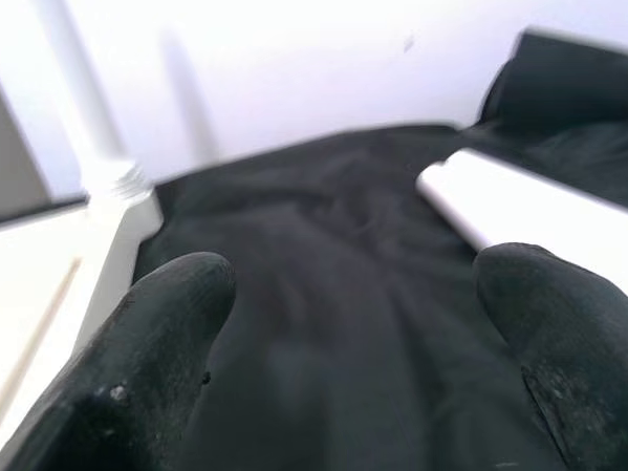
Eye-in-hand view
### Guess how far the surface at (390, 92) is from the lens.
Around 49.7 cm

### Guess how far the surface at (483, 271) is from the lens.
Around 9.8 cm

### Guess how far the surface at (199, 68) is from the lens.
Around 50.3 cm

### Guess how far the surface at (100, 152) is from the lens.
Around 40.3 cm

